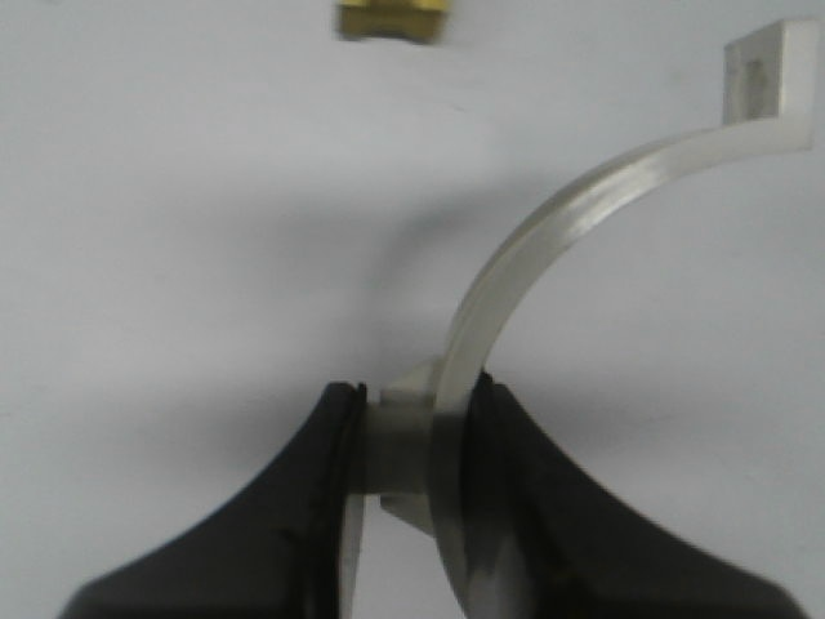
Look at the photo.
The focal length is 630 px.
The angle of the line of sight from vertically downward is 8 deg.
